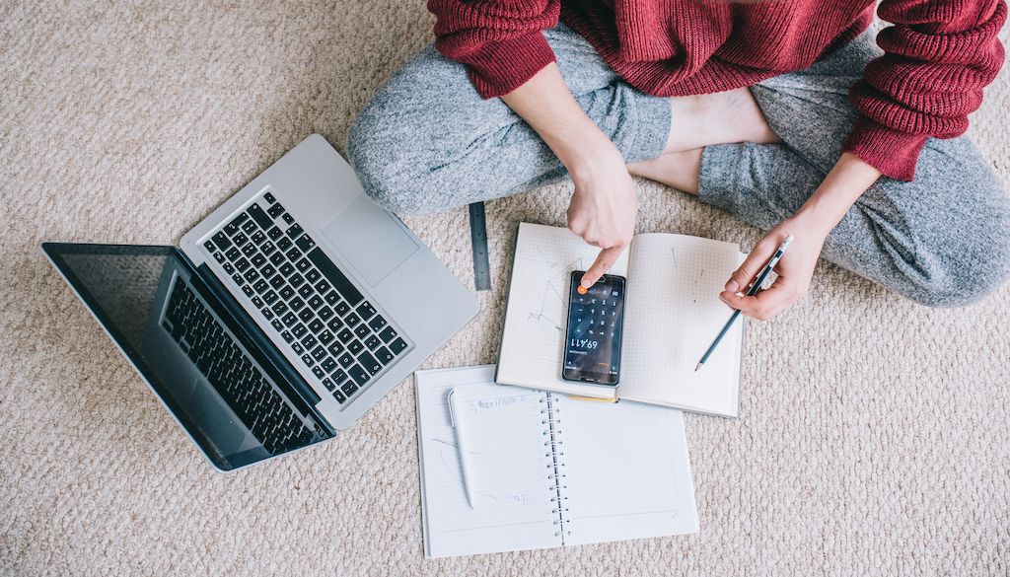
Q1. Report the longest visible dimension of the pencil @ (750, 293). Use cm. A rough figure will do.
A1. 20 cm

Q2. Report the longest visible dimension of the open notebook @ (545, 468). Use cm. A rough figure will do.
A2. 36 cm

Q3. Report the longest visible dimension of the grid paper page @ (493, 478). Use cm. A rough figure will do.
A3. 24 cm

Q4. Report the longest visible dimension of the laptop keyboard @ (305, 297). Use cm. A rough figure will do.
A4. 27 cm

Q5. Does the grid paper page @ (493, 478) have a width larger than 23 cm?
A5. No

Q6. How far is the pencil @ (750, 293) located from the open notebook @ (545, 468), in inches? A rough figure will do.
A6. 13 in

